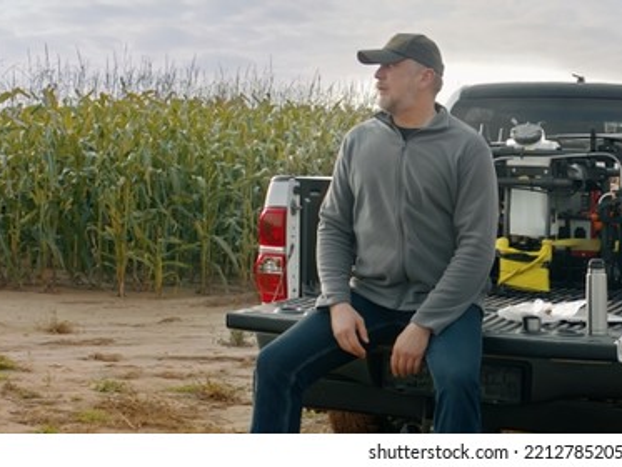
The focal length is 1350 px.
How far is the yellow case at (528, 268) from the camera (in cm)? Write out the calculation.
Edge pixels: (495, 248), (553, 248)
Real span ~ 20.0 cm
Apparent span = 553 - 495 = 58 px
Depth = focal length * real span / apparent span = 1350 * 20.0 / 58 = 465.5 cm
